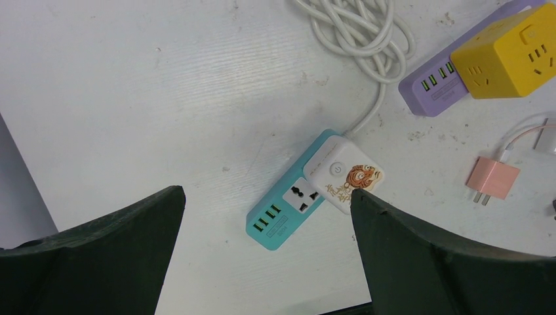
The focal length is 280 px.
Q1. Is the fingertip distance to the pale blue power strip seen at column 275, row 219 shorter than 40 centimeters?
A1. yes

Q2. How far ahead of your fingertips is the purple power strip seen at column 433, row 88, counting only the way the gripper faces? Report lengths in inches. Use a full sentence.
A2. Projected onto the approach axis, the distance from the fingertips to the purple power strip seen at column 433, row 88 comes to 7.0 inches.

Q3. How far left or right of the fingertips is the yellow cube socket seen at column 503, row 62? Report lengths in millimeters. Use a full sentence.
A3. The off-center distance of the yellow cube socket seen at column 503, row 62 from the gripper centerline is 201 millimeters to the right.

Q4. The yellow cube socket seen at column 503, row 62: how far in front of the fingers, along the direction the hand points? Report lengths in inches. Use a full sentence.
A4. The forward offset of the yellow cube socket seen at column 503, row 62 from the gripper's fingertips along the tool axis is 5.6 inches.

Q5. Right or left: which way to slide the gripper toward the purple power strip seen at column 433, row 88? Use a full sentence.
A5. Relative to the end effector, the purple power strip seen at column 433, row 88 falls on the right.

